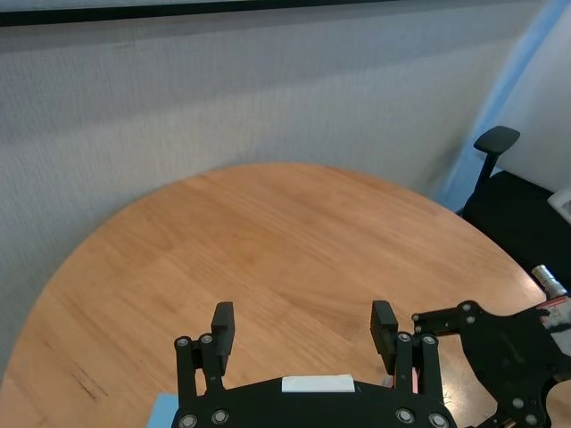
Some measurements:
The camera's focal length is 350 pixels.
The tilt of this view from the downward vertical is 50°.
